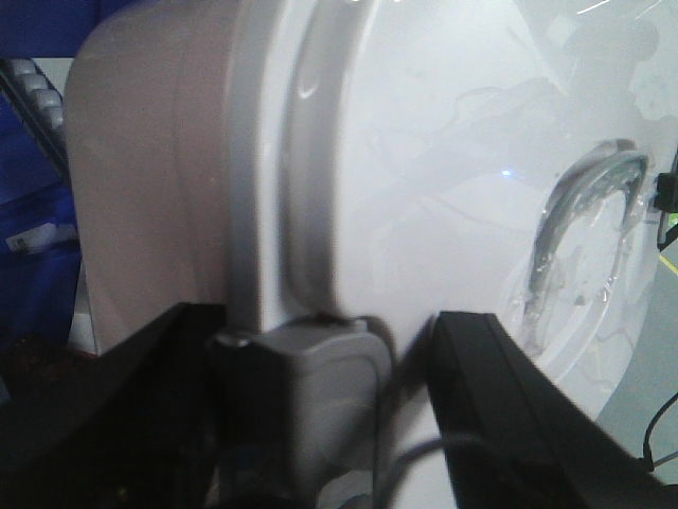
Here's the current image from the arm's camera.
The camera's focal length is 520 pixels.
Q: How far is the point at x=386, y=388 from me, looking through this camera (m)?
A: Roughly 0.105 m
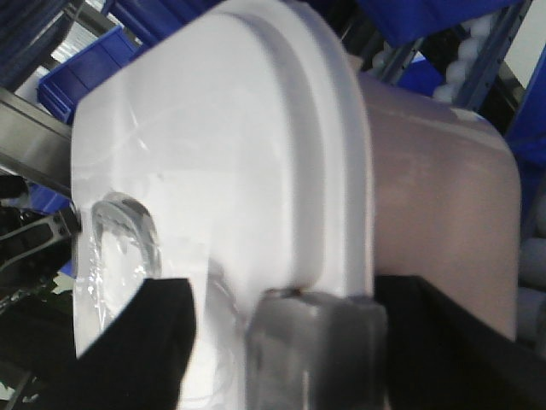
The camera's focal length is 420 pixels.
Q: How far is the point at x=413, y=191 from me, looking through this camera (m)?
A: Roughly 0.134 m
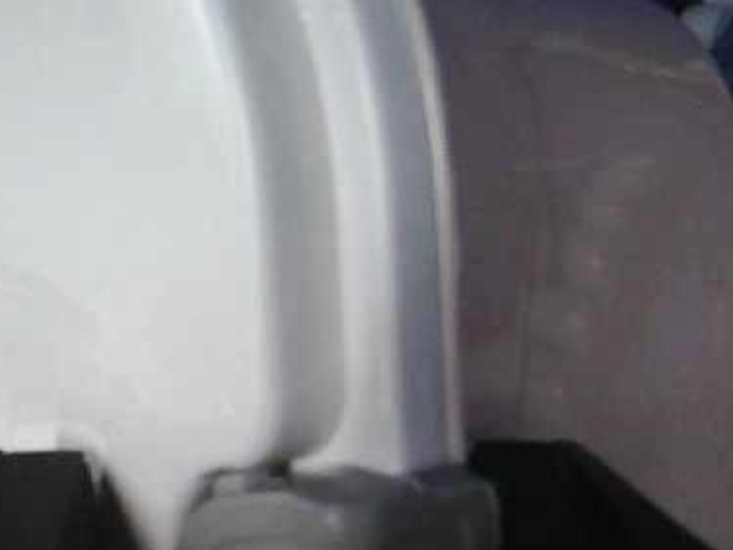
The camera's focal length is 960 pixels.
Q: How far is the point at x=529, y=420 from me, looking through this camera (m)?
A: Roughly 0.123 m
